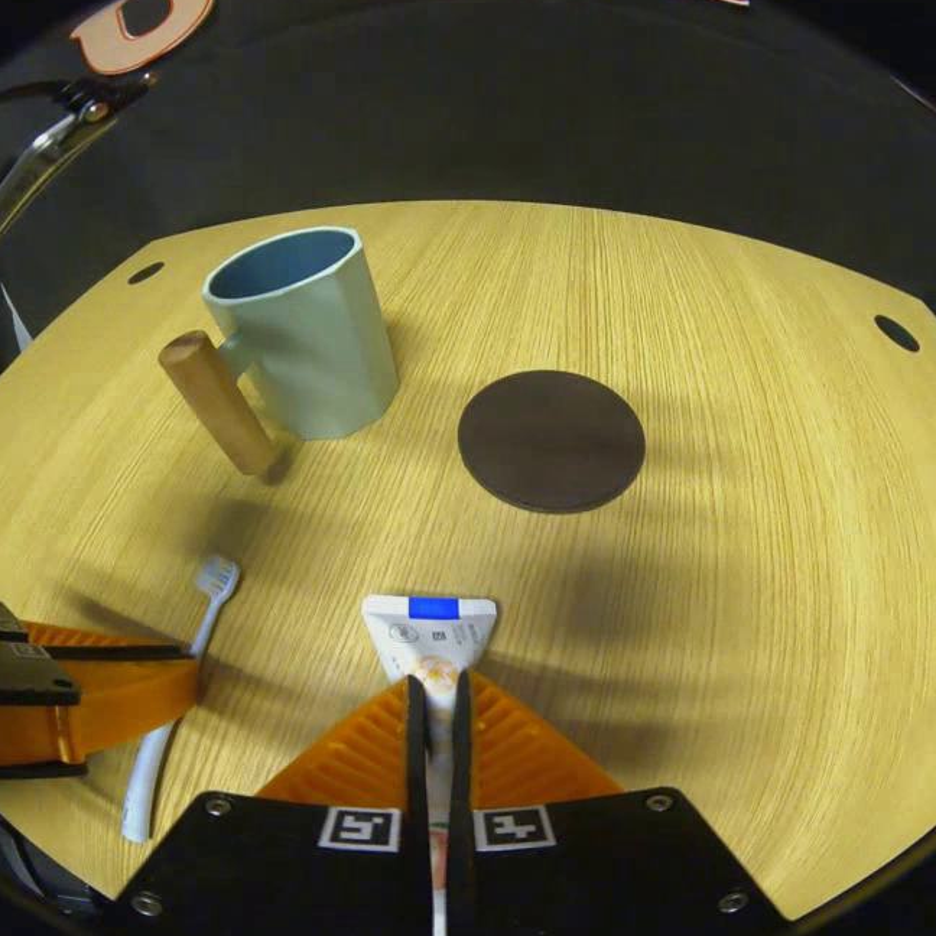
Q: Roughly how far is the cup at pixel (x=308, y=308) from the white toothpaste tube at pixel (x=431, y=630) in the actual scene?
A: 5.6 inches
Q: How wide does the hand have to open to take the dark round coaster?
A: 3.5 inches
